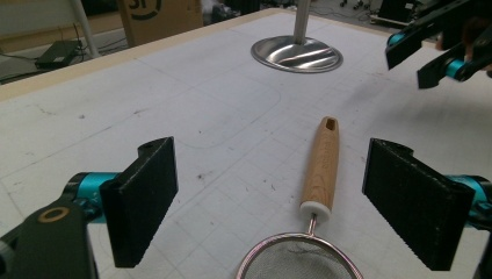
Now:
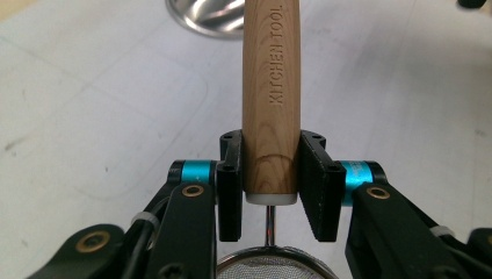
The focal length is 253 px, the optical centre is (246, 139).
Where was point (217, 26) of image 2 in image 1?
[289, 65]
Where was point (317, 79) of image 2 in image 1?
[373, 100]
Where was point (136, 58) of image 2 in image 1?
[228, 77]
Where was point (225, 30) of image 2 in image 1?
[295, 67]
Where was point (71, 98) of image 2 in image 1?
[180, 92]
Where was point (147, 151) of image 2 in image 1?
[232, 126]
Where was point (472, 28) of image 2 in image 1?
out of view
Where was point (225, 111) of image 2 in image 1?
[294, 110]
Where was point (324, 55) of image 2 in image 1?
[378, 87]
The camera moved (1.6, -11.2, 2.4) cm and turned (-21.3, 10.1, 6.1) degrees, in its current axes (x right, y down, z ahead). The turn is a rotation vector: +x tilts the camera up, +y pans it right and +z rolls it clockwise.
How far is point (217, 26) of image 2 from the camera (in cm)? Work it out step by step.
Match in image 1: (289, 65)
Lens distortion: small
Corrected for the turn = (289, 65) rotated by (21.3, -10.1, -6.1) degrees = (232, -57)
Disparity in y = -57 − 26 = -83 px
Pixels from centre = -57 − 139 = -196 px
Depth = (focal length × move down − pixels from centre × move ahead) ÷ disparity = (253 × (-11.2) − (-196) × 2.4) ÷ (-83) = (-2833.6 − (-470.4)) ÷ (-83) = -2363.2 ÷ (-83) = 28.5 cm
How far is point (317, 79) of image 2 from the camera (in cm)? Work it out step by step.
Match in image 1: (373, 100)
Lens distortion: small
Corrected for the turn = (373, 100) rotated by (21.3, -10.1, -6.1) degrees = (324, -13)
Disparity in y = -13 − 79 = -92 px
Pixels from centre = -13 − 139 = -152 px
Depth = (focal length × move down − pixels from centre × move ahead) ÷ disparity = (253 × (-11.2) − (-152) × 2.4) ÷ (-92) = (-2833.6 − (-364.8)) ÷ (-92) = -2468.8 ÷ (-92) = 26.8 cm
